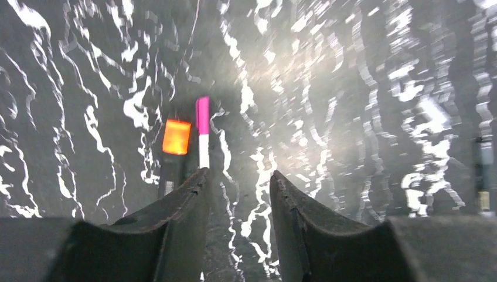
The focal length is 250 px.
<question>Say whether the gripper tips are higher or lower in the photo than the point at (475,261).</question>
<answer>higher</answer>
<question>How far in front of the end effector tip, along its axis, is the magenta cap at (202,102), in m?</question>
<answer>roughly 0.084 metres</answer>
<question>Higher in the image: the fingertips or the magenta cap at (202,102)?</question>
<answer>the magenta cap at (202,102)</answer>
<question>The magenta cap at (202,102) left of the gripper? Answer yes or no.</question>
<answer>yes</answer>
